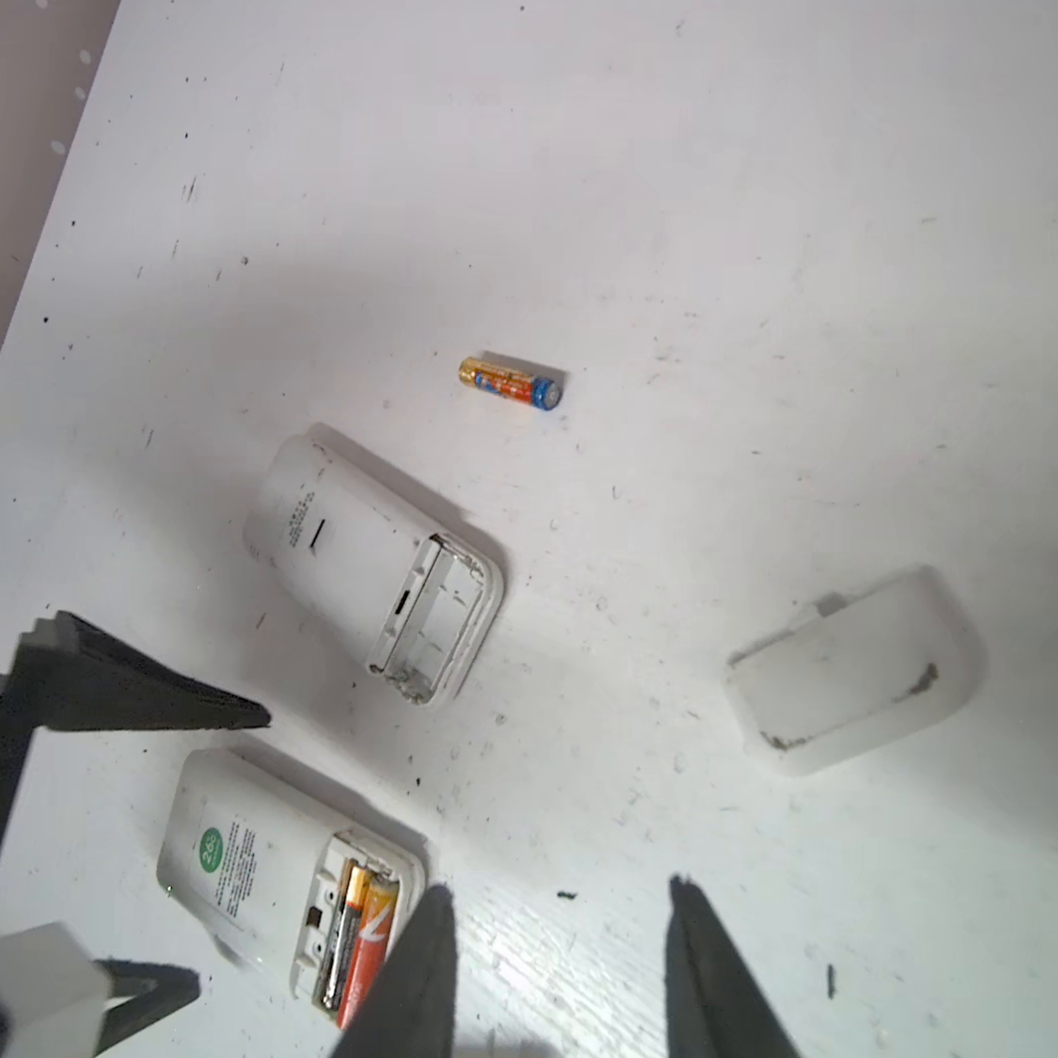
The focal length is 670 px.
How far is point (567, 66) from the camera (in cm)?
26.5
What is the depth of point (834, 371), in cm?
18.7
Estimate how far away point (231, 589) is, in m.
0.312
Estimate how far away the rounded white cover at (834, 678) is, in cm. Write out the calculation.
Actual size ~ 5.9 cm
Edges: (735, 718), (972, 624)
Size in pixels = sqrt((972 - 735)**2 + (718 - 624)**2) = 255 px
Depth = focal length * actual size / size in pixels = 670 * 5.9 / 255 = 15.5 cm
